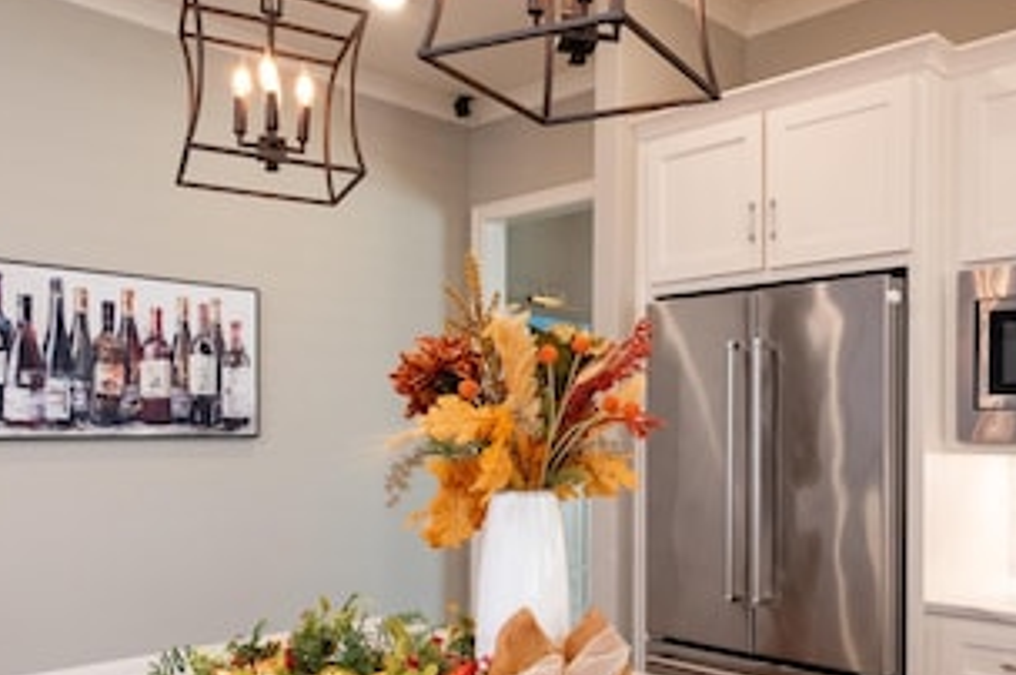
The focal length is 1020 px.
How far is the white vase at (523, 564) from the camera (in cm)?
151.0
